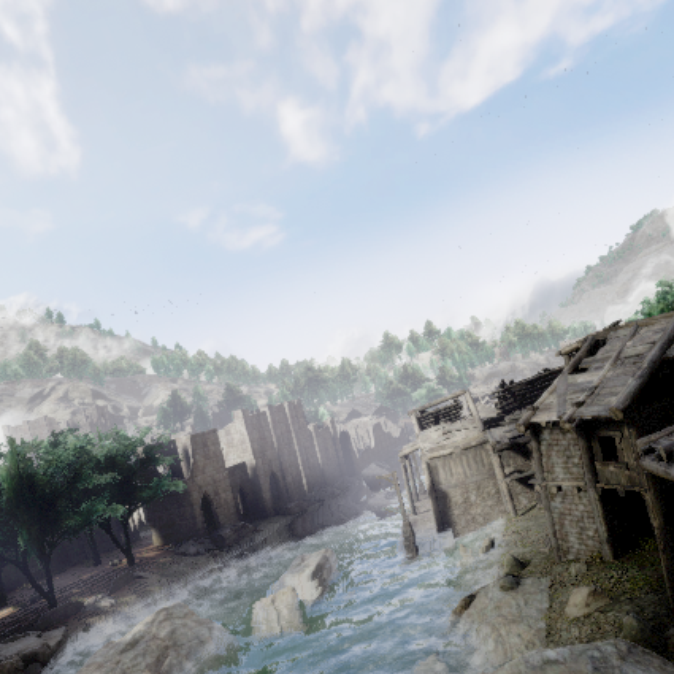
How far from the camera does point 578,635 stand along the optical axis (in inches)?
579

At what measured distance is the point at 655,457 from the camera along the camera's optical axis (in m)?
12.6

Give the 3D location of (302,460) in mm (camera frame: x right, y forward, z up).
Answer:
(-4499, 65101, -16702)

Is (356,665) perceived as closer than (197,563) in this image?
Yes

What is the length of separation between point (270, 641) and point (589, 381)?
67.4 feet

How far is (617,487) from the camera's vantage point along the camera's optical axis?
60.4 feet

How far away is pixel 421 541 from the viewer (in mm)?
34029

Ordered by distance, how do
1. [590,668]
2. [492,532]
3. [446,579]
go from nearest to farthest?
1. [590,668]
2. [446,579]
3. [492,532]

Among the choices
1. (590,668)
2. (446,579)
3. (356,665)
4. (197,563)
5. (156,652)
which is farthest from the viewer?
(197,563)

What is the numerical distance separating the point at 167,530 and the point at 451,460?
29315 mm

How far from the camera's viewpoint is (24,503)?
1262 inches

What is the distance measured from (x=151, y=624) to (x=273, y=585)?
9681mm

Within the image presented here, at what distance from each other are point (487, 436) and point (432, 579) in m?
11.6

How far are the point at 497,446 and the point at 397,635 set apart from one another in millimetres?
15841

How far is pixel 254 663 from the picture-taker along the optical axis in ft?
75.8

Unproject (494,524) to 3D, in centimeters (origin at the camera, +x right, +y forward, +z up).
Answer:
(1095, 3377, -1326)

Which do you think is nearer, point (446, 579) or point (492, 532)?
point (446, 579)

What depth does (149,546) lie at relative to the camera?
162 feet

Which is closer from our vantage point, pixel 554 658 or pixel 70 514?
pixel 554 658

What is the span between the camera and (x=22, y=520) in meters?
30.6

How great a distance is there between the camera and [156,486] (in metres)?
43.2

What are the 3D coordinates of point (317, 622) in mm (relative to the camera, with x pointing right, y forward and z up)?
(-1026, 26128, -15720)

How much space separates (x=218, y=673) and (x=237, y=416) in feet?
120
